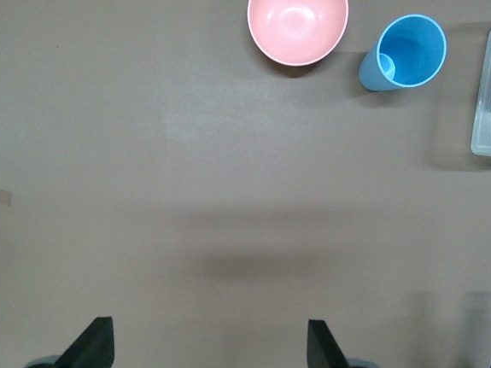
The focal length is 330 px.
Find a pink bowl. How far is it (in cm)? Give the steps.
Pixel: (296, 32)
Edges: (251, 32), (343, 32)
Size in the image = 343 − 251 = 92 px
Actual size ≈ 12.6 cm
Depth = focal length × actual size ÷ size in the image = 330 × 12.6 ÷ 92 = 45.2 cm
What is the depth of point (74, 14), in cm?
49.8
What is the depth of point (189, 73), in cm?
50.9
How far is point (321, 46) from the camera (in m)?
0.469
